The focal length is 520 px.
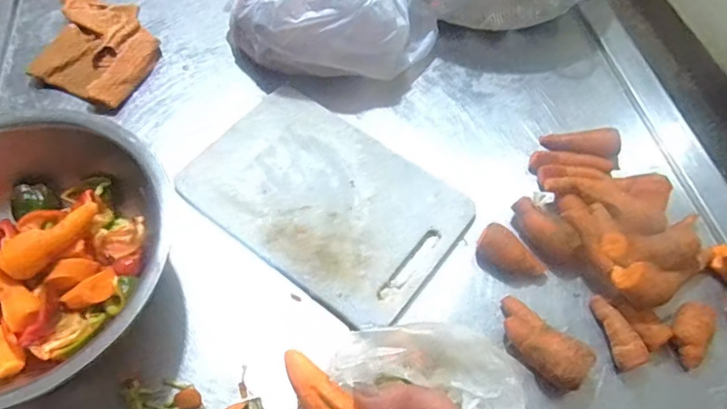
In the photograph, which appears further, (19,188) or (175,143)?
(175,143)

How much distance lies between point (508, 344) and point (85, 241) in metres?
0.510

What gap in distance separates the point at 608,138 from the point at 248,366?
556mm

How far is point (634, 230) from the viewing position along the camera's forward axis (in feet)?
2.212

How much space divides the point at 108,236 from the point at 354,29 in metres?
0.417

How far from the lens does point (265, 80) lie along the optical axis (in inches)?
31.51

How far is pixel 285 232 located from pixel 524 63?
0.510 meters

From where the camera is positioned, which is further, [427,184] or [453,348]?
[427,184]

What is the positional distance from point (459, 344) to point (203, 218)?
34.9 cm

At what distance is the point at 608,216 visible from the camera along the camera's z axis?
66.9 cm

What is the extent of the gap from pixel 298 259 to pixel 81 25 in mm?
539

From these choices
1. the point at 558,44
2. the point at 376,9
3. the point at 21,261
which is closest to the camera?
the point at 21,261

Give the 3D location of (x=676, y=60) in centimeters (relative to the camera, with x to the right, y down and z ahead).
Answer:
(115.1, -53.4, 201.5)

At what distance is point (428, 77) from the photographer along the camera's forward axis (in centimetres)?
83.7

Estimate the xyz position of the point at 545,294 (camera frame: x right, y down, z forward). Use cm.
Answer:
(22.3, 11.1, 66.2)

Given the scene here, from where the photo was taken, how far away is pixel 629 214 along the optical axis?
26.56 inches

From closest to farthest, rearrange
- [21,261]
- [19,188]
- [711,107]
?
1. [21,261]
2. [19,188]
3. [711,107]

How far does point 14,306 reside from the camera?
20.67 inches

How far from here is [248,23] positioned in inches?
29.39

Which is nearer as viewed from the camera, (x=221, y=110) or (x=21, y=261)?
(x=21, y=261)

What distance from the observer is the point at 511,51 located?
901mm

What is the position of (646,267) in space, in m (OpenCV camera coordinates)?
(0.317, 0.071, 0.614)

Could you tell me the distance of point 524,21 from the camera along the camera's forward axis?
0.858 metres
